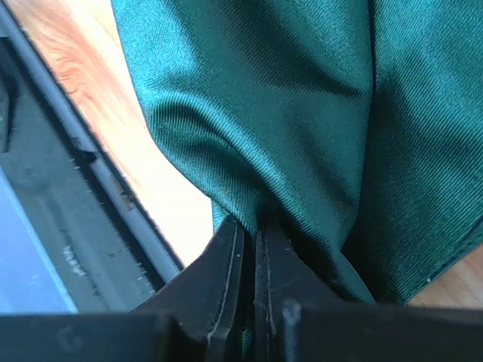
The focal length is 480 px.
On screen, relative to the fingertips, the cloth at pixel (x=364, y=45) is higher.
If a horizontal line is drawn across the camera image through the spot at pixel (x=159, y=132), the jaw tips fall below it.
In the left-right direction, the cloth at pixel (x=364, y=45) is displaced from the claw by 3.2 centimeters right.
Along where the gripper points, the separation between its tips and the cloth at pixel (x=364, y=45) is 2.7 centimeters.
